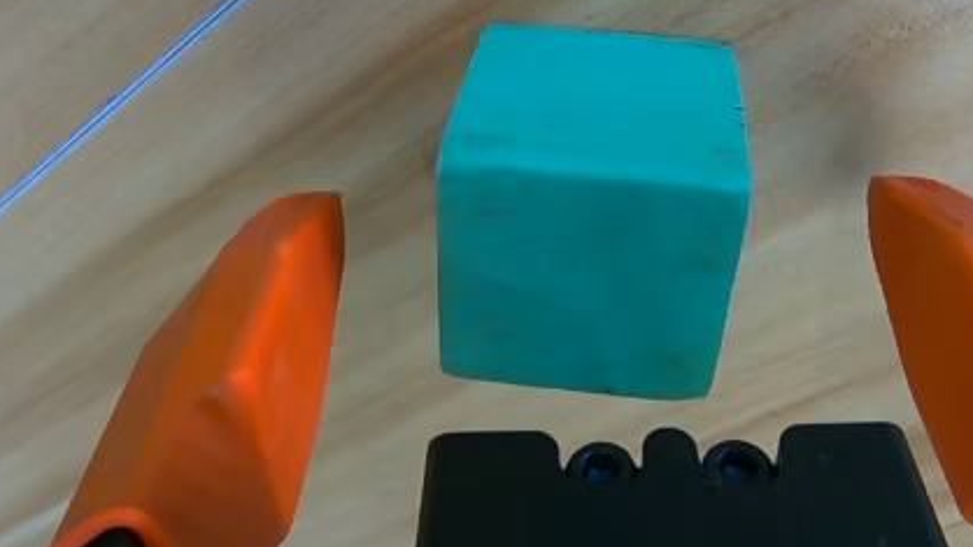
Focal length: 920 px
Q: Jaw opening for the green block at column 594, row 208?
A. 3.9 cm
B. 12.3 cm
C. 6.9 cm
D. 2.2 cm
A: A. 3.9 cm
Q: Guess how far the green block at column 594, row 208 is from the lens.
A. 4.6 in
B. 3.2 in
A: A. 4.6 in
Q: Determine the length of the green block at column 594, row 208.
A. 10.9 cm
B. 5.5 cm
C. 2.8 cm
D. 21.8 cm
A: B. 5.5 cm
